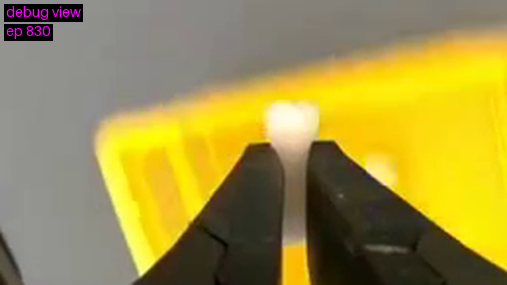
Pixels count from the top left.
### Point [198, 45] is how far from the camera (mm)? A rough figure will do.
202

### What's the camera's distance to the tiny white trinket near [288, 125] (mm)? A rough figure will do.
106

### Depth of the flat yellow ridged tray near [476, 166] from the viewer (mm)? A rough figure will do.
202

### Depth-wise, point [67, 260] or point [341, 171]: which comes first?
point [341, 171]

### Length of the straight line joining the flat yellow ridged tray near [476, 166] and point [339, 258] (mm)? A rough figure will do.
132

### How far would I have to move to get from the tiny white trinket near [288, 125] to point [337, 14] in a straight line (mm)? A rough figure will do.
94

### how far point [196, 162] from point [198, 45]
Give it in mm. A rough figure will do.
46

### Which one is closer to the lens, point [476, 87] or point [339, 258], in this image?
point [339, 258]

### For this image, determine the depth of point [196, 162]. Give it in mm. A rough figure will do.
174

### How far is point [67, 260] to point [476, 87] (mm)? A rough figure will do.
161

